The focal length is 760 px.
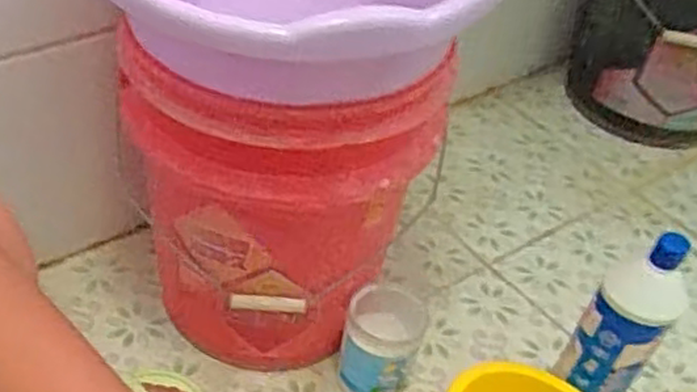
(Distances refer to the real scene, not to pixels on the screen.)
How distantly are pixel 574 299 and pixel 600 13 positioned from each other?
1.609 feet

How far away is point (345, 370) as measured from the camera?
82.2cm

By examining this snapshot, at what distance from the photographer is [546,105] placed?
130.4 cm

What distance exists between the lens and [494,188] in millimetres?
1153

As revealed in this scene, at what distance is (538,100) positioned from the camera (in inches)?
51.66

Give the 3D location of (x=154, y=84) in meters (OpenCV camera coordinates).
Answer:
(-0.166, -0.093, 0.645)

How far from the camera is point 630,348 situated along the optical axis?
29.47 inches

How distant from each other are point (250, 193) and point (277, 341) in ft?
0.713

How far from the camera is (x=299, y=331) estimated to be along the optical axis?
800mm

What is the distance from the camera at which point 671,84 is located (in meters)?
1.222

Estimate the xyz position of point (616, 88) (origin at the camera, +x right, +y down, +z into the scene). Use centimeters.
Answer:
(40.1, -15.6, 125.4)

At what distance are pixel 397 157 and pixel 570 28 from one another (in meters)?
0.734

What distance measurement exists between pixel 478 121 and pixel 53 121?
0.688 meters

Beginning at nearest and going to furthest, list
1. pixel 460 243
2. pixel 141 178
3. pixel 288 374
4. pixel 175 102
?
1. pixel 175 102
2. pixel 141 178
3. pixel 288 374
4. pixel 460 243

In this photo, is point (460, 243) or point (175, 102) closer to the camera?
point (175, 102)

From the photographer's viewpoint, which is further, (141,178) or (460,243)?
(460,243)

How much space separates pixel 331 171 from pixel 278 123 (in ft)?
0.227

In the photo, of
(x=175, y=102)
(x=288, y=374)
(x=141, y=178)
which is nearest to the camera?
(x=175, y=102)

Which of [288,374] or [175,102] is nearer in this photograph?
[175,102]

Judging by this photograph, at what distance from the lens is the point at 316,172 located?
64.9cm

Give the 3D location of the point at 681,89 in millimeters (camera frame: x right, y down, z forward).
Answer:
(483, -148, 1221)

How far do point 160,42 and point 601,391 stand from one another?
1.765ft

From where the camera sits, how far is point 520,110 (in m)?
1.300
